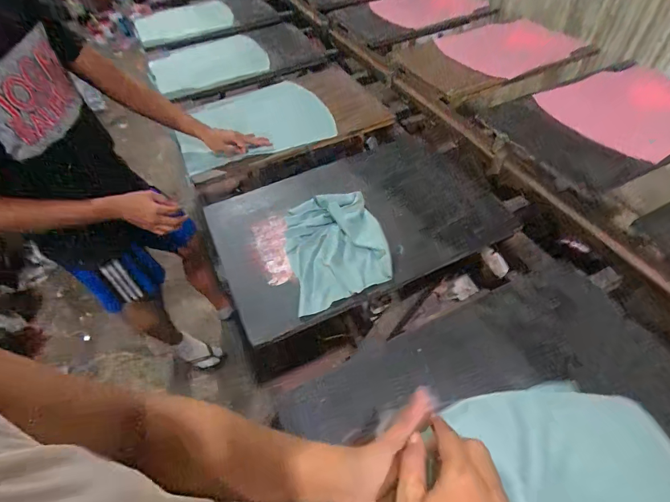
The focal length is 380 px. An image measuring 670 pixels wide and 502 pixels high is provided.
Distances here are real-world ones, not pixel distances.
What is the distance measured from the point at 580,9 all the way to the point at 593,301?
1793 millimetres

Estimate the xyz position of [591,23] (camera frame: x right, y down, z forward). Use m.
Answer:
(1.206, -1.074, 1.782)

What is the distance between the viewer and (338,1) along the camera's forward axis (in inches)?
70.37

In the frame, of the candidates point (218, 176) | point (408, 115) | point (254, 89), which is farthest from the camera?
point (254, 89)

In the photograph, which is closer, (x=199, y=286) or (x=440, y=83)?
(x=440, y=83)

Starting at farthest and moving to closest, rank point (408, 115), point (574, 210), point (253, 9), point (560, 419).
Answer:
1. point (253, 9)
2. point (408, 115)
3. point (574, 210)
4. point (560, 419)

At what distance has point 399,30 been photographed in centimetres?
139.8

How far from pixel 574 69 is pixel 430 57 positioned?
0.965m

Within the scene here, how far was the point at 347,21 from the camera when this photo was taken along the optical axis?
5.518 ft

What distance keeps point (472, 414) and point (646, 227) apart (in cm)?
67.2

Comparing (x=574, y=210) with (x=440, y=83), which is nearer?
(x=574, y=210)

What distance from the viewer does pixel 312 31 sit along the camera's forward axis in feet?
5.567

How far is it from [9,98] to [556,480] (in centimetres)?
107.1

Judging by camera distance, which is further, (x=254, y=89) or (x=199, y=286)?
(x=199, y=286)

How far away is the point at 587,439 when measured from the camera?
0.436 m

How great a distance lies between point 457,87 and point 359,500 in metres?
1.207

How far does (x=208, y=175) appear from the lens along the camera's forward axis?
101.1 cm

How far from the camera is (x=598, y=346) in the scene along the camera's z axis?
2.040ft

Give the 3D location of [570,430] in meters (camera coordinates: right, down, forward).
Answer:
(0.276, 0.211, 0.445)

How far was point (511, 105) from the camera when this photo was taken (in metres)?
1.072

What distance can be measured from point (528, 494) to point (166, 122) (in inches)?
43.02

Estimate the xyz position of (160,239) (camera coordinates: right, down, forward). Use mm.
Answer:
(-621, -42, 1347)

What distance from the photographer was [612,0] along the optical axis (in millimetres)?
1703
